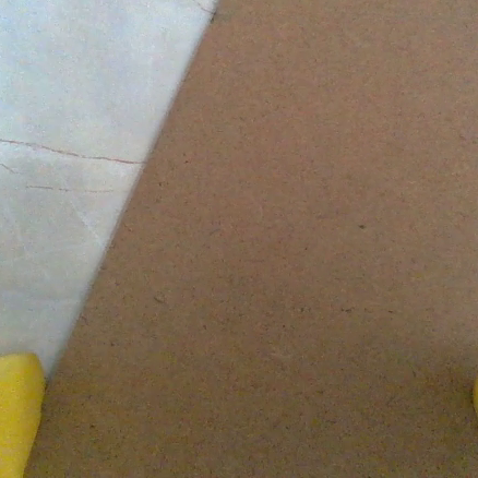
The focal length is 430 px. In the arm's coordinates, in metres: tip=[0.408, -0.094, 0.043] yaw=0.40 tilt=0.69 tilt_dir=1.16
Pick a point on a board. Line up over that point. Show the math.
Board: pixel (373, 194)
Spot straight below the gripper: (239, 366)
Error right in the image ≈ 0.034 m
Error up in the image ≈ 0.041 m
Image right, in the arm's axes = (cos(yaw), sin(yaw)) = (cos(0.40), sin(0.40)) = (0.921, 0.389)
Image up, in the arm's axes = (-sin(yaw), cos(yaw)) = (-0.389, 0.921)
Move = error right · image right + error up · image up = 0.034 · (0.921, 0.389) + 0.041 · (-0.389, 0.921) = (0.015, 0.051) m
New position = tip + move = (0.408, -0.094) + (0.015, 0.051) = (0.423, -0.043) m
Length of the move = √(0.015² + 0.051²) = 0.053 m
Lined up before the move (within 0.02 m)? 0.053 ≥ 0.02, so no
